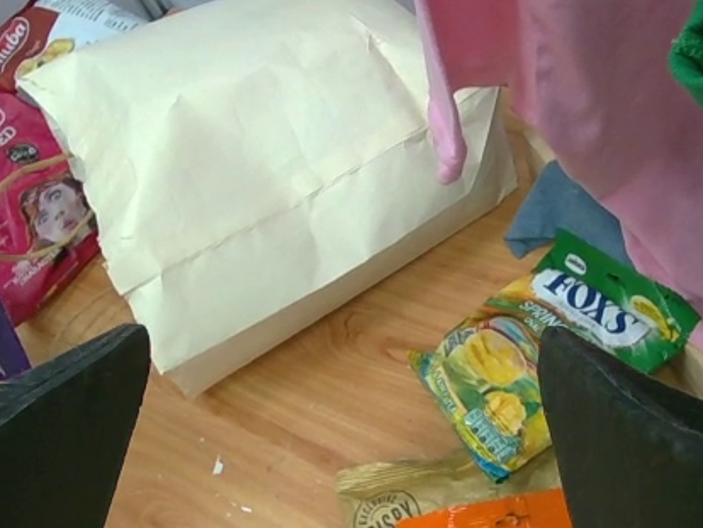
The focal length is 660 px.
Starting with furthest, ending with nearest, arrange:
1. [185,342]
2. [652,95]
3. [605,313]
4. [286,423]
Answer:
[286,423], [185,342], [605,313], [652,95]

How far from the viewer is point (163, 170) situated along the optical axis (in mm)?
452

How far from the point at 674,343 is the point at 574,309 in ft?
0.225

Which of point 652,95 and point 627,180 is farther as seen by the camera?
point 627,180

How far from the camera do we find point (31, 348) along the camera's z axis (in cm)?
61.8

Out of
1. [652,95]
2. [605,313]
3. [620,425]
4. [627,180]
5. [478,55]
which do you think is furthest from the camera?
[605,313]

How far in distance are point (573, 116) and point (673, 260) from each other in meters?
0.124

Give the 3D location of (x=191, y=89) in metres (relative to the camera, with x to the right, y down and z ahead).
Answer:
(-0.115, -0.126, 0.476)

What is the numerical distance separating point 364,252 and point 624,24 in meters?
0.232

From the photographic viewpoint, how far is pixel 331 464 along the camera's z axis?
0.457 metres

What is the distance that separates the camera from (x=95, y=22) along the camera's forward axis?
0.681 metres

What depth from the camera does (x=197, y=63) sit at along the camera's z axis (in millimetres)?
494

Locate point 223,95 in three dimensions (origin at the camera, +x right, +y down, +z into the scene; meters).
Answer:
(-0.091, -0.120, 0.472)

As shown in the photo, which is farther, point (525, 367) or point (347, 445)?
point (347, 445)

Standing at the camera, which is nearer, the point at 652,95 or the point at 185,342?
the point at 652,95

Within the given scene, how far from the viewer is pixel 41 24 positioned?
27.35 inches

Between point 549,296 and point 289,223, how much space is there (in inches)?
7.25

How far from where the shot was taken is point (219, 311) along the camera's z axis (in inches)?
17.55

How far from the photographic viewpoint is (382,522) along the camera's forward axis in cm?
39.3

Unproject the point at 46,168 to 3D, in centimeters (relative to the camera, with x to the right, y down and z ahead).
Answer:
(-31.0, -9.7, 67.6)

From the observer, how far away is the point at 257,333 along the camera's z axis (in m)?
0.467

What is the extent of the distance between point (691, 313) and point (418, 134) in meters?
0.210

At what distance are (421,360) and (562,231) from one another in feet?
0.460
